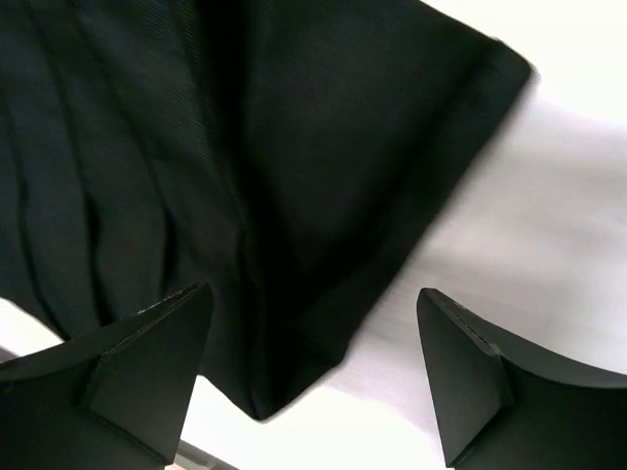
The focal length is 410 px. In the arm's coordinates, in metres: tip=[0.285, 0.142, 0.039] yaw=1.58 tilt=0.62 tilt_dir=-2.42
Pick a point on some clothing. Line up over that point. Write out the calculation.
Clothing: pixel (266, 149)
Going straight down, the gripper lands at: (339, 271)
Error right in the image ≈ -0.032 m
Error up in the image ≈ 0.048 m
Image right, in the arm's axes = (cos(yaw), sin(yaw)) = (cos(1.58), sin(1.58)) = (-0.009, 1.000)
Image up, in the arm's axes = (-sin(yaw), cos(yaw)) = (-1.000, -0.009)
Move = error right × image right + error up × image up = -0.032 × (-0.009, 1.000) + 0.048 × (-1.000, -0.009) = (-0.048, -0.032) m
New position = tip + move = (0.285, 0.142) + (-0.048, -0.032) = (0.237, 0.110) m
Length of the move = √((-0.048)² + (-0.032)²) = 0.058 m
Already lined up (within 0.02 m)? 0.058 ≥ 0.02, so no
